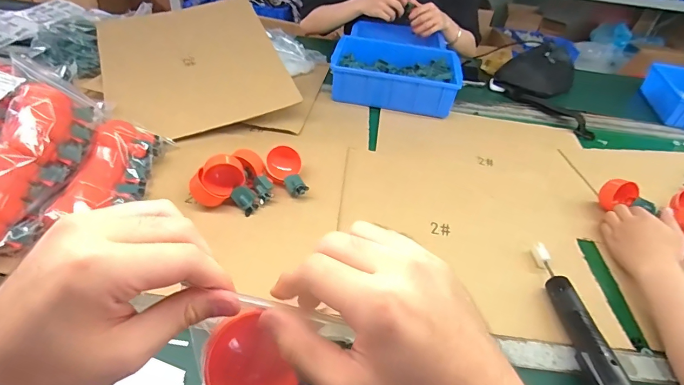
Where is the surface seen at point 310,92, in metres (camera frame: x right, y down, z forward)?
(-0.075, -0.240, 0.940)

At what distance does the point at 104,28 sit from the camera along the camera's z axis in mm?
972

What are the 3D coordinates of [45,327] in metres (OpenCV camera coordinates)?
(-0.128, 0.058, 0.168)

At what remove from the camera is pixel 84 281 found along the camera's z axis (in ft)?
0.56

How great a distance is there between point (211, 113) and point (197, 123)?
3.9cm

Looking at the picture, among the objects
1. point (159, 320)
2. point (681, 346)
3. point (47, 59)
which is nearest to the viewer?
point (159, 320)

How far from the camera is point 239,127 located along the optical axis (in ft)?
2.57

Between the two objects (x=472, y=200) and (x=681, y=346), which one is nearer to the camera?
(x=681, y=346)

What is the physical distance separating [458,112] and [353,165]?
0.36m

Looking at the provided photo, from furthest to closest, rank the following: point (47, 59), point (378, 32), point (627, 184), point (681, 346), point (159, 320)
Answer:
point (378, 32) → point (47, 59) → point (627, 184) → point (681, 346) → point (159, 320)

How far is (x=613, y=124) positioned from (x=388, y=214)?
0.71m

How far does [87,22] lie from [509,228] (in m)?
1.14

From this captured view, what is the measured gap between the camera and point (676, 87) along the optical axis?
3.371 feet

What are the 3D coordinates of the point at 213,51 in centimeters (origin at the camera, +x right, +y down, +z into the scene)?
(-30.3, -33.2, 92.2)

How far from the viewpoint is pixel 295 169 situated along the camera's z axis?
0.68 m

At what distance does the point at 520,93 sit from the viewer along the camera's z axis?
1020 millimetres

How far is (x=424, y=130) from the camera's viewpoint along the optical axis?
2.895 ft

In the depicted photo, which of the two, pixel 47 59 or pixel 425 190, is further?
pixel 47 59

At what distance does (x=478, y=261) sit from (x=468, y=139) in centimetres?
35.8

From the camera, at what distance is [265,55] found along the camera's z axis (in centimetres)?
91.3

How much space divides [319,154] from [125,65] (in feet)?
1.59

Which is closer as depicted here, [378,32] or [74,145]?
[74,145]

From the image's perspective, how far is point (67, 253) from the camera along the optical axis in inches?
6.78
